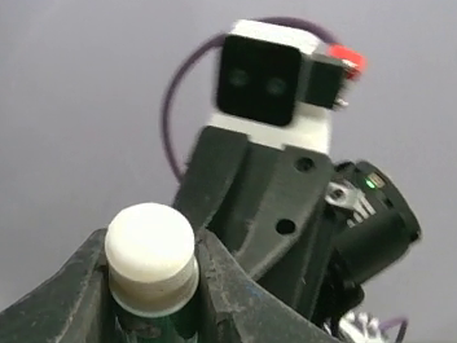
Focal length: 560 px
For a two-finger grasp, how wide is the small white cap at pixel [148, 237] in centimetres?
1.7
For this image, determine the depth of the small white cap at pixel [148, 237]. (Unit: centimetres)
11.1
